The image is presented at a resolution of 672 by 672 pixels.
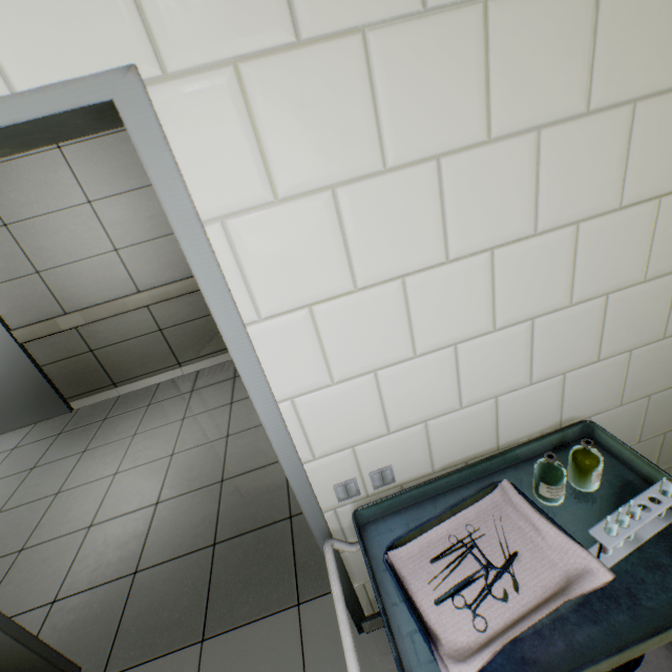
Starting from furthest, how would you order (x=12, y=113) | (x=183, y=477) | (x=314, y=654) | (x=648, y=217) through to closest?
(x=183, y=477) → (x=314, y=654) → (x=648, y=217) → (x=12, y=113)

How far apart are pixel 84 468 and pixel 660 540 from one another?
155 inches

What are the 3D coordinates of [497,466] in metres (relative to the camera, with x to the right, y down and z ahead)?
(0.57, 0.46, 1.19)

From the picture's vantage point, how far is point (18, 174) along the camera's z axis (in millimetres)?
3127

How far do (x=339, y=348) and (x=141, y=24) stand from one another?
74 cm

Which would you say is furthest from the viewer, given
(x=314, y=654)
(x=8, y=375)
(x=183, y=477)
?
(x=8, y=375)

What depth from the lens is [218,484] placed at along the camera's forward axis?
2539 millimetres

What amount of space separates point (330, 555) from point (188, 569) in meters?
1.52

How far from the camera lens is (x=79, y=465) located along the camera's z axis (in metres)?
3.16

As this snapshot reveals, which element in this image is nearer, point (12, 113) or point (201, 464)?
point (12, 113)

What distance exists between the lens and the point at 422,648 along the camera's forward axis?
2.71 ft

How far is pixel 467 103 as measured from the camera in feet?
2.37

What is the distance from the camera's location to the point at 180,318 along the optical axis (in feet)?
13.1

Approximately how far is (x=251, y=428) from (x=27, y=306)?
2.86m

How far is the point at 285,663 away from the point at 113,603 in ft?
3.75

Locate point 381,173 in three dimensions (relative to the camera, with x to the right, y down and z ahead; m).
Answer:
(0.10, -0.36, 0.75)

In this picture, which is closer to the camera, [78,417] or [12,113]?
[12,113]

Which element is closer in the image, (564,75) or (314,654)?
(564,75)

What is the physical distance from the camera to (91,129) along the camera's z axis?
2.45 feet

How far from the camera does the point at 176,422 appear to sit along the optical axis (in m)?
3.38

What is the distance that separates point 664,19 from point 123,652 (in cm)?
309

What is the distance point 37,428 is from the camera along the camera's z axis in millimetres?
3967

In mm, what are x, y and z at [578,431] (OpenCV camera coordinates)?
(871, 342, 1209)
